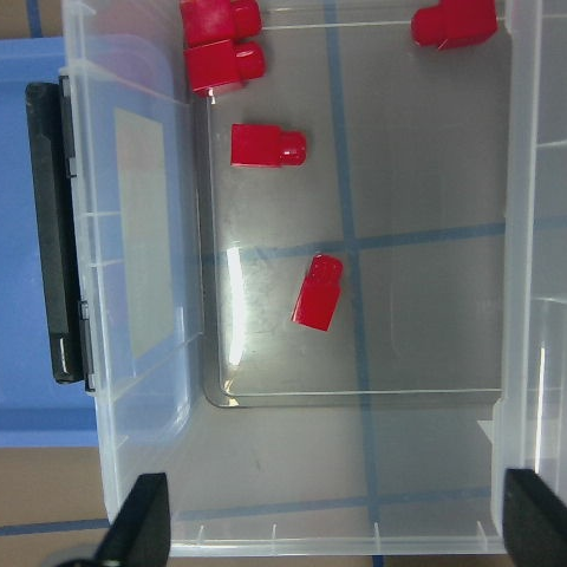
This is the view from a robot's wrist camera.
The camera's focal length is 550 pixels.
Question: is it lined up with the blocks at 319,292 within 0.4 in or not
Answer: No

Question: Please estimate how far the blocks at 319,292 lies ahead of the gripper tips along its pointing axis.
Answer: 283 mm

